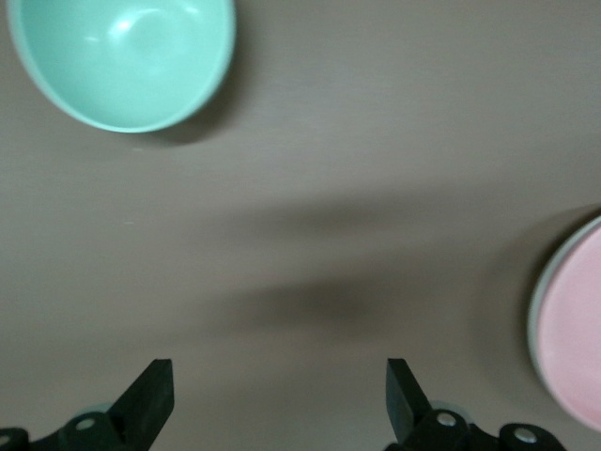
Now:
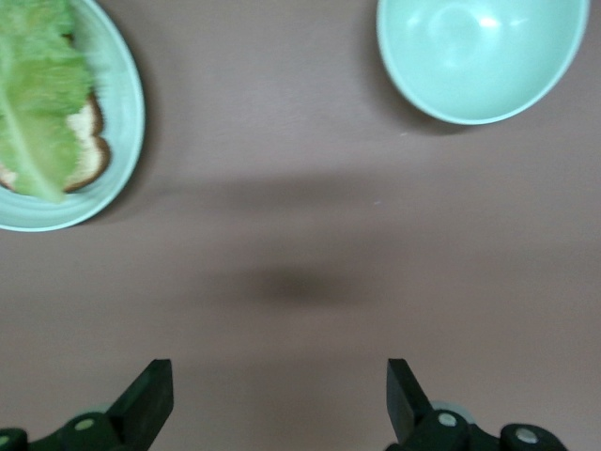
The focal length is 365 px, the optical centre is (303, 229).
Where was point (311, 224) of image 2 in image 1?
[74, 253]
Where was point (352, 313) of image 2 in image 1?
[136, 342]
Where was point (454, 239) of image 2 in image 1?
[223, 256]
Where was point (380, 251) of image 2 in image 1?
[149, 275]
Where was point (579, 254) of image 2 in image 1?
[363, 260]
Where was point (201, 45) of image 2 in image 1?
out of view
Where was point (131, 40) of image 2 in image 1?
out of view
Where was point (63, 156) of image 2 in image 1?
out of view
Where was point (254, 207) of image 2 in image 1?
[14, 241]
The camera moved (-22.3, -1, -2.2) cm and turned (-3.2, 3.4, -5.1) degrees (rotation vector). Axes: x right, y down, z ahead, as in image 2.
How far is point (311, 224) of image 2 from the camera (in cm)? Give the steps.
Same point in image 1: (74, 253)
Lens distortion: small
With the camera's turn undone = (74, 253) rotated by (3.2, -3.4, 5.1) degrees = (42, 211)
Shift in x = 42 - 311 = -269 px
Pixels from centre = 42 - 303 = -261 px
Depth = (focal length * move right - pixels from centre * move ahead) / shift = (365 * (-22.3) - (-261) * (-2.2)) / (-269) = (-8139.5 - 574.2) / (-269) = -8713.7 / (-269) = 32.4 cm
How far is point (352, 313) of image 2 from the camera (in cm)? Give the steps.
Same point in image 1: (136, 342)
Lens distortion: small
With the camera's turn undone = (136, 342) rotated by (3.2, -3.4, 5.1) degrees = (103, 307)
Shift in x = 103 - 352 = -249 px
Pixels from centre = 103 - 303 = -200 px
Depth = (focal length * move right - pixels from centre * move ahead) / shift = (365 * (-22.3) - (-200) * (-2.2)) / (-249) = (-8139.5 - 440) / (-249) = -8579.5 / (-249) = 34.5 cm
